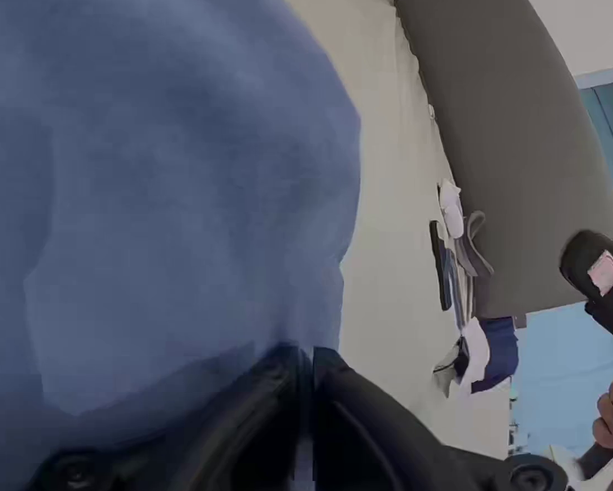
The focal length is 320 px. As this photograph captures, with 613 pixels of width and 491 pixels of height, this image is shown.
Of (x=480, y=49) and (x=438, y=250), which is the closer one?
(x=438, y=250)

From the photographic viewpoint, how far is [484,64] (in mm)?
808

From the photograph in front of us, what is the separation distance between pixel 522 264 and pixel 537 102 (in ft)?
1.60

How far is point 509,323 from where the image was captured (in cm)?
79.3

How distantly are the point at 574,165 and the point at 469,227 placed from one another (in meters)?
0.38

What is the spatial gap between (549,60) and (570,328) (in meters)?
3.10

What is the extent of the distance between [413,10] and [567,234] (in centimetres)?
98.4

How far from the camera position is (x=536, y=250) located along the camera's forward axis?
0.71 m

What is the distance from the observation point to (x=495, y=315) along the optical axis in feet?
2.50

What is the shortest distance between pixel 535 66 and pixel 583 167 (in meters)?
0.36

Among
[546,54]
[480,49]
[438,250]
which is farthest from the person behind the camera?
[480,49]

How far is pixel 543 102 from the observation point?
27.62 inches

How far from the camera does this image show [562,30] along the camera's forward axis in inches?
31.34

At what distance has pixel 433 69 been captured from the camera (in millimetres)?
911

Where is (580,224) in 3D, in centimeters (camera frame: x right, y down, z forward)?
(73.3, -3.7, 63.8)

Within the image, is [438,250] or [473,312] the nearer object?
[438,250]

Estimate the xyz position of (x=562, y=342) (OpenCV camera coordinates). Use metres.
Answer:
(2.681, 1.096, 2.549)

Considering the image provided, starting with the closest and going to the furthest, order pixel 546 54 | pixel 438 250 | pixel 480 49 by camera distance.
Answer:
pixel 438 250
pixel 546 54
pixel 480 49

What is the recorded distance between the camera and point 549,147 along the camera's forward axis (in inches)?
27.31

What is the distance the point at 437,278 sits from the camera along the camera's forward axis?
48.4 centimetres

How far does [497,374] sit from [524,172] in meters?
0.59

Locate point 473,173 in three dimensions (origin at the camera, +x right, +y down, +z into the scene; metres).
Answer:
(0.490, -0.202, 0.829)
